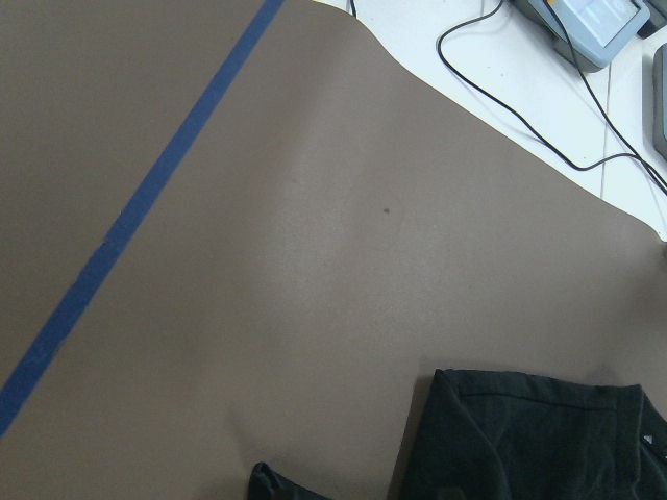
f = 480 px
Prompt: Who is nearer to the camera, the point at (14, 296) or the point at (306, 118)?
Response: The point at (14, 296)

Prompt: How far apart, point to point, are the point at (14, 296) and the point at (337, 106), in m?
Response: 0.205 m

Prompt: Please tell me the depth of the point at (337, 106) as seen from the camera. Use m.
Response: 0.308 m

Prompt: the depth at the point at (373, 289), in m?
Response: 0.275 m

